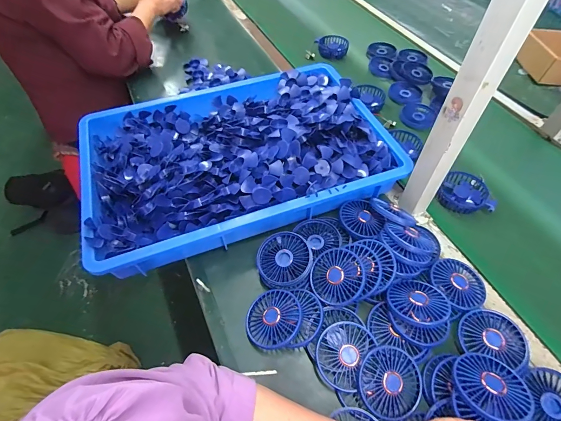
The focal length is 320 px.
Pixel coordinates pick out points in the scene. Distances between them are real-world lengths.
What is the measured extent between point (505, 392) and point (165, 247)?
1.600 feet

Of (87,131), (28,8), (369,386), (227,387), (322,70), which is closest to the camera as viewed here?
(227,387)

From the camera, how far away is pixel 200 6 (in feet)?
3.605

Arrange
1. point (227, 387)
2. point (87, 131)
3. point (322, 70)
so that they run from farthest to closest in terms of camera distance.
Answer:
1. point (322, 70)
2. point (87, 131)
3. point (227, 387)

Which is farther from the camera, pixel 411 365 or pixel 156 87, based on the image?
pixel 156 87

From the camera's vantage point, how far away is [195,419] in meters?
0.270

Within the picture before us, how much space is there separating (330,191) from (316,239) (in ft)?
0.289

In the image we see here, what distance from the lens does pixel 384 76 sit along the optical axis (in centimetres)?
87.5

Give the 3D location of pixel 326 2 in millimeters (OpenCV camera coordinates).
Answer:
(153, -691, 1073)

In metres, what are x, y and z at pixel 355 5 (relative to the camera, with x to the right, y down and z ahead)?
(0.243, -0.667, 1.048)

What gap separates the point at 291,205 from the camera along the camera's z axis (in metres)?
0.540

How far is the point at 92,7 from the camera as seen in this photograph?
2.414ft

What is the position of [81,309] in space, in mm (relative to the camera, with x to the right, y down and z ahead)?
(-723, 360, 1174)

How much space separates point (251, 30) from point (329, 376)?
978mm

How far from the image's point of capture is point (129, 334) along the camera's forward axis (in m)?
1.171

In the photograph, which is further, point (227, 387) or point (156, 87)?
point (156, 87)

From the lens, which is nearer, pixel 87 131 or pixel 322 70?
pixel 87 131

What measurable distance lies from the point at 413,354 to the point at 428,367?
0.031 m

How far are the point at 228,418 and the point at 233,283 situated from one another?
208 millimetres

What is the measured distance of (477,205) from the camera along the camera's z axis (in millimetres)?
597

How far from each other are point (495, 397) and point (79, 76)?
1.309 meters

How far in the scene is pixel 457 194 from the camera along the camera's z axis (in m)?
0.621

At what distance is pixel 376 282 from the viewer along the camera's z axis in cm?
48.1
